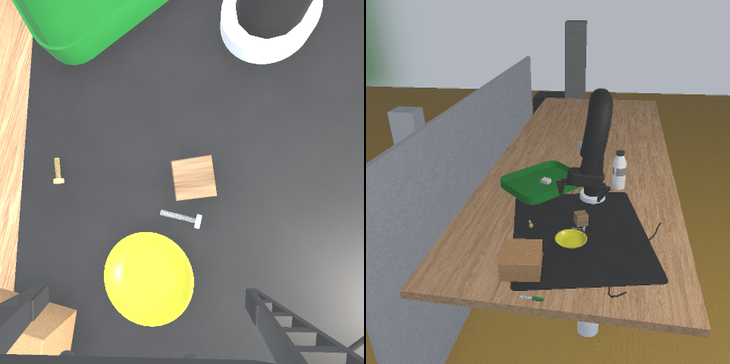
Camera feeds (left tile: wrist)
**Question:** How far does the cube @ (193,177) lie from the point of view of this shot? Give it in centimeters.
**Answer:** The cube @ (193,177) sits about 20.7 cm away.

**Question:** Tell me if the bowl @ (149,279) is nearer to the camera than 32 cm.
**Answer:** Yes

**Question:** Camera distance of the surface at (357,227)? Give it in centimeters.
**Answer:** Maybe 22.5 cm.

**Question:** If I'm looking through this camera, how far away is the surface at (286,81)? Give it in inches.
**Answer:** 9.3 in from the camera.

